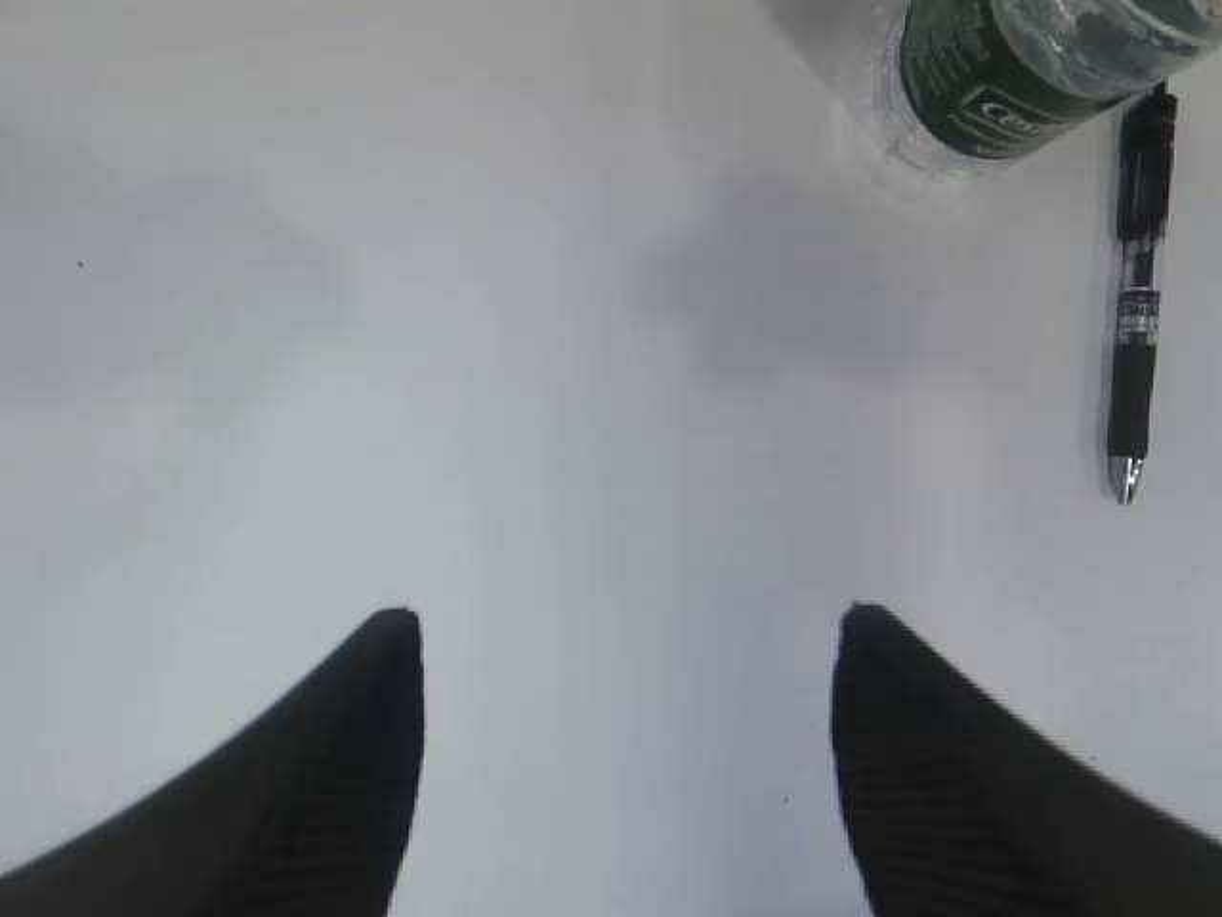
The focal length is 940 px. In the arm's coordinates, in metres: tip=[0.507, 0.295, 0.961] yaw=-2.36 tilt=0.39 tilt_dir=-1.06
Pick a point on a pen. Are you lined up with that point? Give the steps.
Pen: pixel (1148, 134)
Going straight down, the gripper lands at: (557, 530)
Offset right in the picture ≈ 0.198 m
Offset up in the picture ≈ 0.133 m
Picture right, in the arm's axes = (cos(yaw), sin(yaw)) = (cos(-2.36), sin(-2.36)) = (-0.710, -0.704)
Picture up, in the arm's axes = (-sin(yaw), cos(yaw)) = (0.704, -0.710)
Move = offset right · picture right + offset up · picture up = 0.198 · (-0.710, -0.704) + 0.133 · (0.704, -0.710) = (-0.047, -0.234) m
Goal = tip + move = (0.507, 0.295) + (-0.047, -0.234) = (0.460, 0.061) m
Distance to move = √((-0.047)² + (-0.234)²) = 0.239 m
Lined up (within 0.02 m)? 0.239 ≥ 0.02, so no
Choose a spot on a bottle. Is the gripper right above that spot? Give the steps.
Bottle: pixel (986, 77)
Going straight down, the gripper lands at: (557, 530)
Offset right in the picture ≈ 0.111 m
Offset up in the picture ≈ 0.127 m
Picture right, in the arm's axes = (cos(yaw), sin(yaw)) = (cos(-2.36), sin(-2.36)) = (-0.710, -0.704)
Picture up, in the arm's axes = (-sin(yaw), cos(yaw)) = (0.704, -0.710)
Move = offset right · picture right + offset up · picture up = 0.111 · (-0.710, -0.704) + 0.127 · (0.704, -0.710) = (0.011, -0.168) m
Goal = tip + move = (0.507, 0.295) + (0.011, -0.168) = (0.518, 0.127) m
Distance to move = √(0.011² + (-0.168)²) = 0.168 m
Lined up (within 0.02 m)? 0.168 ≥ 0.02, so no
